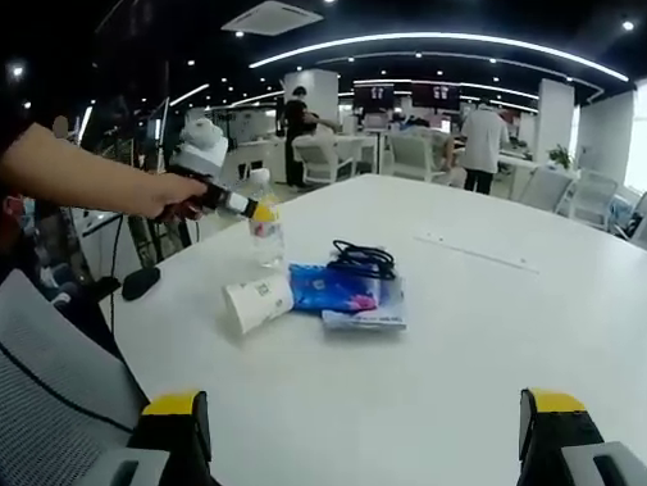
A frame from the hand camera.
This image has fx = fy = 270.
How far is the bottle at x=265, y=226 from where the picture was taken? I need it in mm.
435 mm.
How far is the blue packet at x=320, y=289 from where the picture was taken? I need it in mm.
392 mm.
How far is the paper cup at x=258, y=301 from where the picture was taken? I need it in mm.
320 mm.
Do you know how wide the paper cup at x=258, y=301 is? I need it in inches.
It measures about 2.1 in.
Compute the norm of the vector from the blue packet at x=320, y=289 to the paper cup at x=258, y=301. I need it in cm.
Straight line: 10.1 cm.
